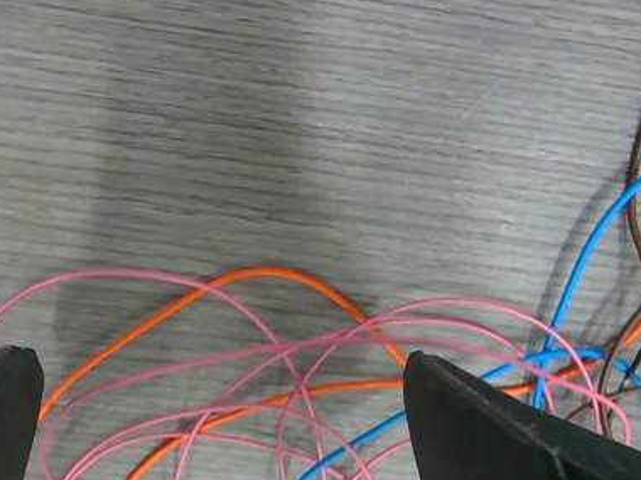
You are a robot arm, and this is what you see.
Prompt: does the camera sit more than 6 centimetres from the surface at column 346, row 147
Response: Yes

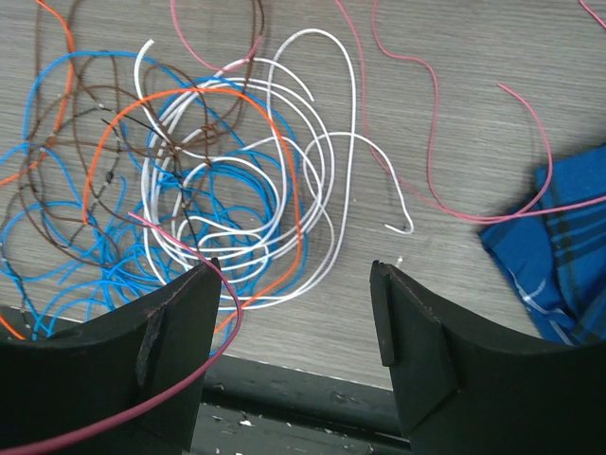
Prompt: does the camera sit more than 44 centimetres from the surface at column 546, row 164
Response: No

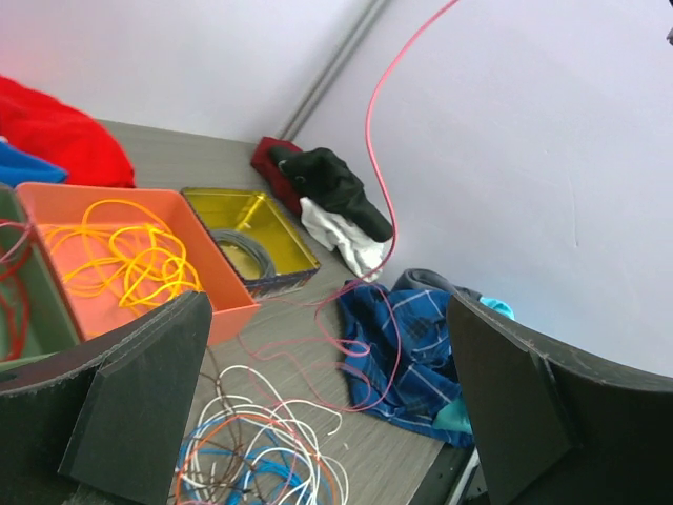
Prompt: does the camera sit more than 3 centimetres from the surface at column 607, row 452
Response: Yes

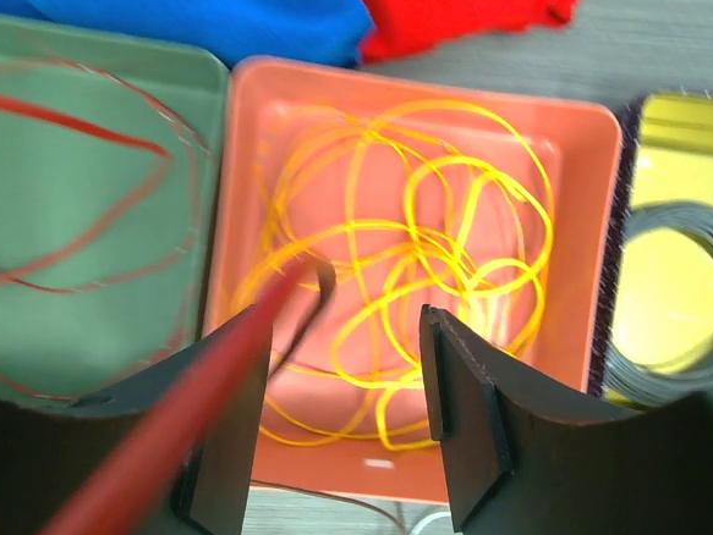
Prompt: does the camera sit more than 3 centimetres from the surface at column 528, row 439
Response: Yes

